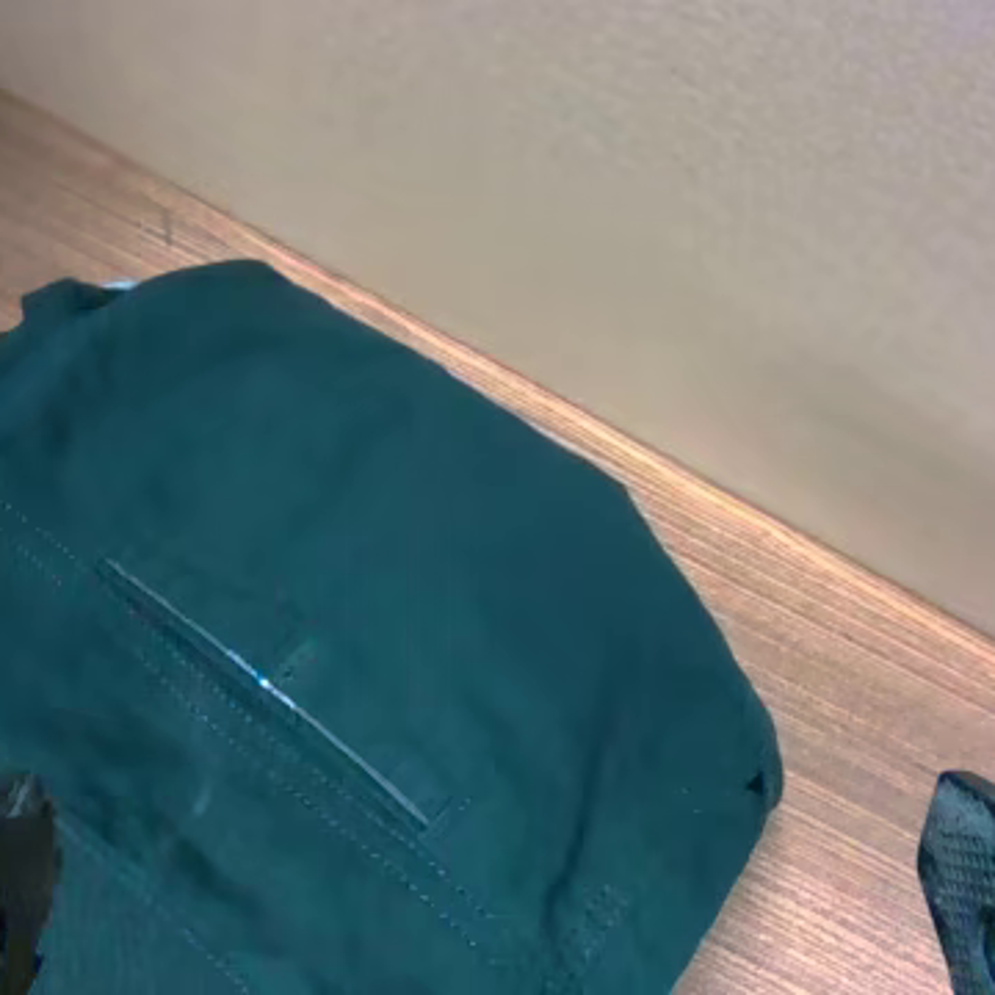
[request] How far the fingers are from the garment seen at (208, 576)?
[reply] 20.4 centimeters
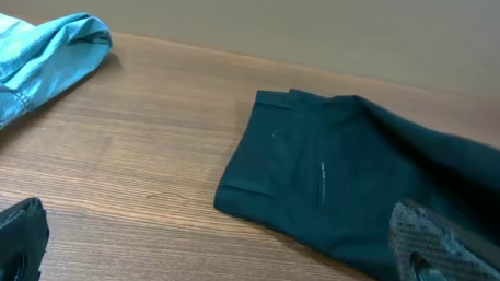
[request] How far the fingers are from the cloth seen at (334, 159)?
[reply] 34.2 centimeters
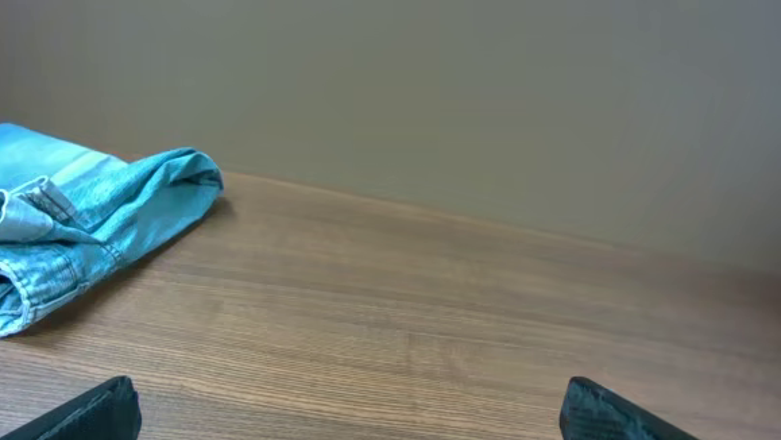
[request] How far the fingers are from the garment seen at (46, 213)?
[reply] 31.1 centimeters
